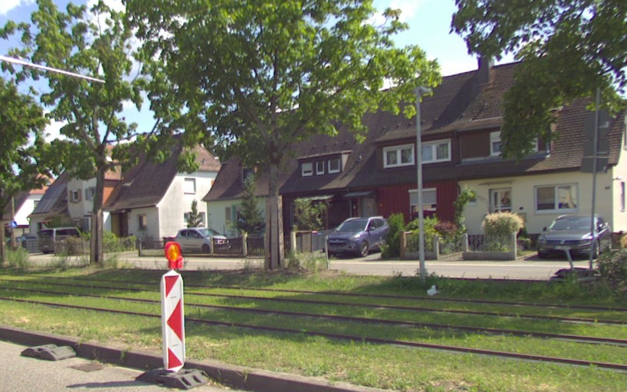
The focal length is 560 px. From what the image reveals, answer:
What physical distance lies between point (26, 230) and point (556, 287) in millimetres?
56944

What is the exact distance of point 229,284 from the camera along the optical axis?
16.3 meters

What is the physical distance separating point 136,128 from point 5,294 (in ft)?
49.3

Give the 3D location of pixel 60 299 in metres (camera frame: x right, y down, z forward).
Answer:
(-6.54, 2.59, 13.72)

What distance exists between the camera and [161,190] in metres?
43.1

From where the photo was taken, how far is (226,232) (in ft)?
123

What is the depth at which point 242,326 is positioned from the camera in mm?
9124

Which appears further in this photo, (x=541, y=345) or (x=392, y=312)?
(x=392, y=312)

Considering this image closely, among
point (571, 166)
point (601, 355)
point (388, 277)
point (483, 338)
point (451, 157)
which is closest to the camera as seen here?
point (601, 355)

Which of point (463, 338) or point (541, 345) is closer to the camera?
point (541, 345)

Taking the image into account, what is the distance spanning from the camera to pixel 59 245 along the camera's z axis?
39.4 meters

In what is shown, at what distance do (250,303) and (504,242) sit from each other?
12.9m

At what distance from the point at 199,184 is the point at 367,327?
37.6 metres

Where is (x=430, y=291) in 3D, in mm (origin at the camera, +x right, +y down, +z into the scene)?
(2525, 2055, 12793)

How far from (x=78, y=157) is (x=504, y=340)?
71.3 ft

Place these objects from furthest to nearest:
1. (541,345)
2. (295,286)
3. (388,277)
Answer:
(388,277)
(295,286)
(541,345)

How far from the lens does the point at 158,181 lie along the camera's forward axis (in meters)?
44.3

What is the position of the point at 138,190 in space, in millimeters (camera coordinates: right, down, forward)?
(-14431, -547, 45311)

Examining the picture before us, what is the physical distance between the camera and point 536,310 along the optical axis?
415 inches

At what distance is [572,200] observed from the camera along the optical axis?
1057 inches

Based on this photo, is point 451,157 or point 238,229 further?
point 238,229

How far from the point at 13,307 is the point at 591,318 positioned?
11508 mm

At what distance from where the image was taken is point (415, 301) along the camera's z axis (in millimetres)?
12124
